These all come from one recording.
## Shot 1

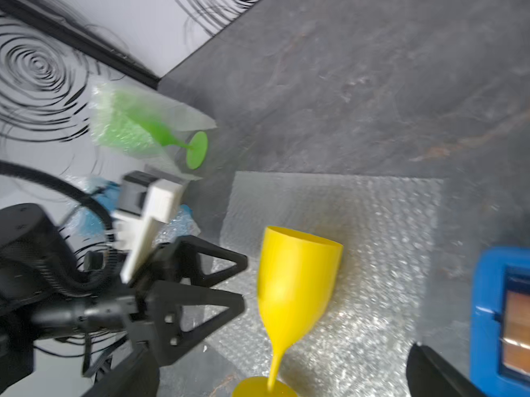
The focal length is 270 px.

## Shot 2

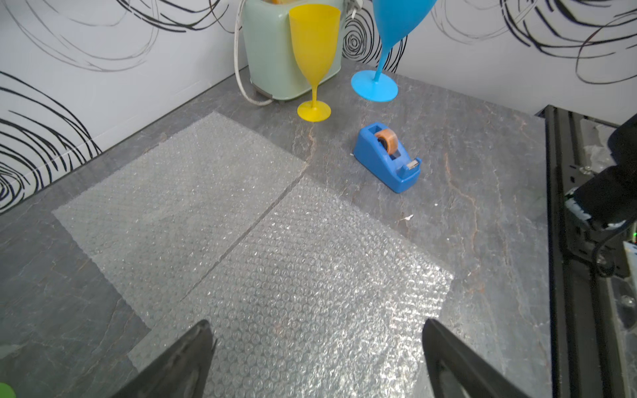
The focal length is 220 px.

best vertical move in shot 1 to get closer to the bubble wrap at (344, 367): down
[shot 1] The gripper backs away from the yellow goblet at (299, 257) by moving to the left.
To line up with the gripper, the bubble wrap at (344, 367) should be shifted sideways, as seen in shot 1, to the left.
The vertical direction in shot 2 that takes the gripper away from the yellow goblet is down.
